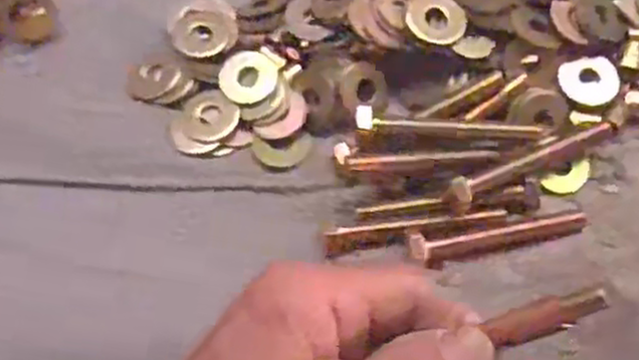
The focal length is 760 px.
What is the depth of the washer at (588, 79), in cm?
27.5
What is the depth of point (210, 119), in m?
0.275
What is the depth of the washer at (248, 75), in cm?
28.1
